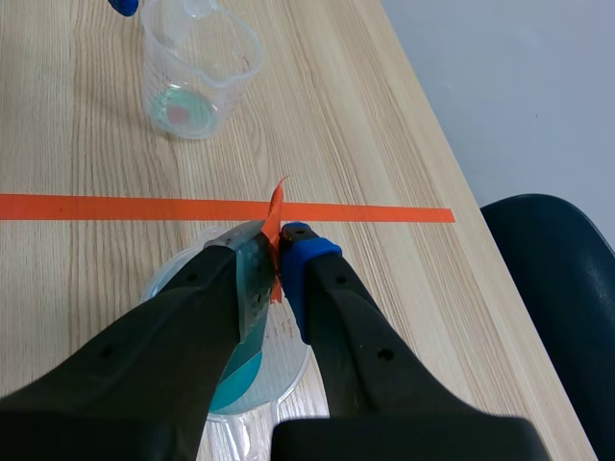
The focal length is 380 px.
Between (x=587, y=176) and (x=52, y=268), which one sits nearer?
(x=52, y=268)

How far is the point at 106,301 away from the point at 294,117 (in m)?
0.275

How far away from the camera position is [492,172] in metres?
1.033

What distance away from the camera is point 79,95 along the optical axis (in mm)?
312

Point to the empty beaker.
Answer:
(197, 67)

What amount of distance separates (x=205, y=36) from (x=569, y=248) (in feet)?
1.620

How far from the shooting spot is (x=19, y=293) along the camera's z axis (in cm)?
22.9

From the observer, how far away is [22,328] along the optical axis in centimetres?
22.2

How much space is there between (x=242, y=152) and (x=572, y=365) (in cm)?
47.0

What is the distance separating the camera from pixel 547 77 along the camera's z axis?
0.813 metres

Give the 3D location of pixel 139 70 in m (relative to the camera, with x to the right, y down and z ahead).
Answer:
(-0.165, -0.150, 0.353)

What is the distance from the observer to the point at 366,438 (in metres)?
0.043

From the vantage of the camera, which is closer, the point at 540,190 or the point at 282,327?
the point at 282,327

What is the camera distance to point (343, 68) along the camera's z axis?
1.713 feet

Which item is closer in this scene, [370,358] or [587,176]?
[370,358]

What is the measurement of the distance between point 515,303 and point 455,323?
0.116 metres

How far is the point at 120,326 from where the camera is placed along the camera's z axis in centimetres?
7.0

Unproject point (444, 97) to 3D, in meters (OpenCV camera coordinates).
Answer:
(0.329, -0.329, 0.939)
